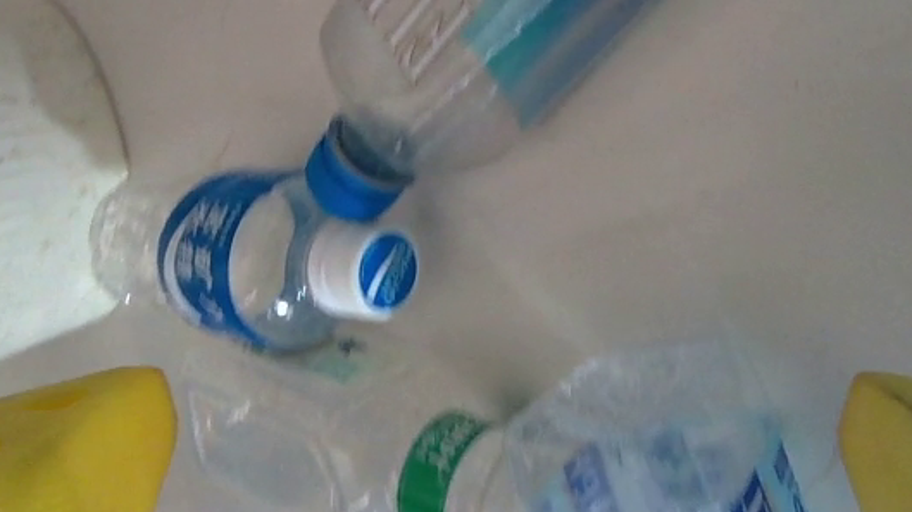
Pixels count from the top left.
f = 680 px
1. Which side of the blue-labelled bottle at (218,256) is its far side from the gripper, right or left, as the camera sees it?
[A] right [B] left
[B] left
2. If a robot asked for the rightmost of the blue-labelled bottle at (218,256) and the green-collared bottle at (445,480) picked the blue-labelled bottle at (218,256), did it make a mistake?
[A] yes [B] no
[A] yes
